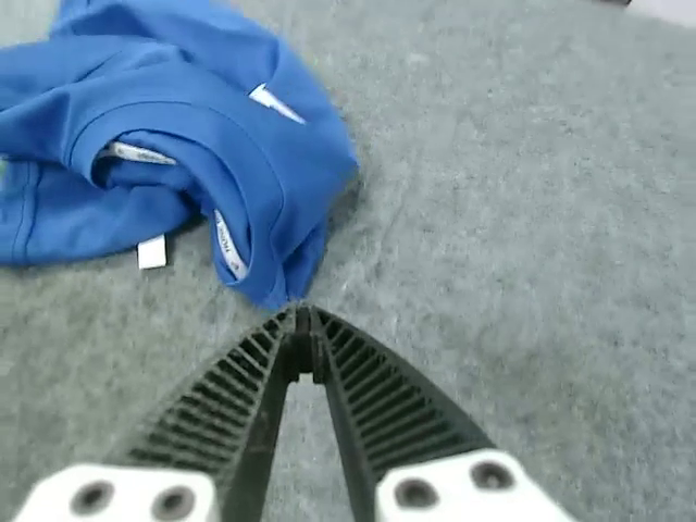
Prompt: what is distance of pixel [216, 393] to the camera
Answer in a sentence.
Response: Pixel [216, 393] sits about 0.098 meters away.

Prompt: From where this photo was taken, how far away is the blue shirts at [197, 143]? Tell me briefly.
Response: Around 0.243 meters.

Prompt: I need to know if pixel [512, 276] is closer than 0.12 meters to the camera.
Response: No

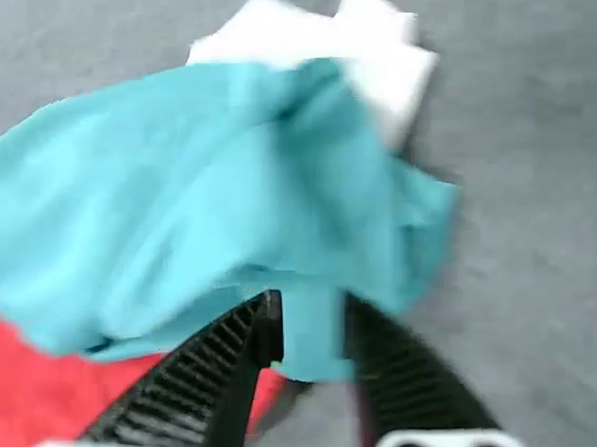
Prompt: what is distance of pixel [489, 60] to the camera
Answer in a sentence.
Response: Pixel [489, 60] sits about 0.245 meters away.

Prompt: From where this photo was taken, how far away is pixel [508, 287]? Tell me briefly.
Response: Around 0.243 meters.

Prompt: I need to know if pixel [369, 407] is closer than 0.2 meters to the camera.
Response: Yes

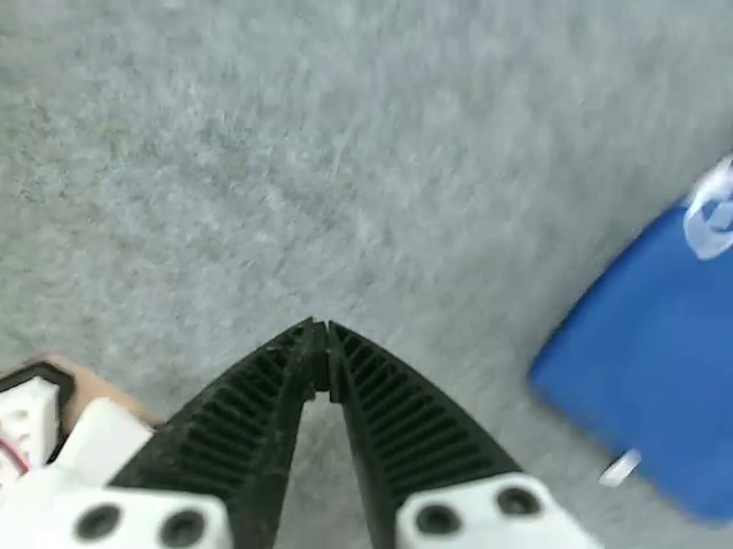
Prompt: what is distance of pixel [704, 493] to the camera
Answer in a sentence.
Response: Pixel [704, 493] sits about 0.279 meters away.

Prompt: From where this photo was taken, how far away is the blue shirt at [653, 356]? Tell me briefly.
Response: Around 0.250 meters.

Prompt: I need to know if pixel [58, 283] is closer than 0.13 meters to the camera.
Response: No

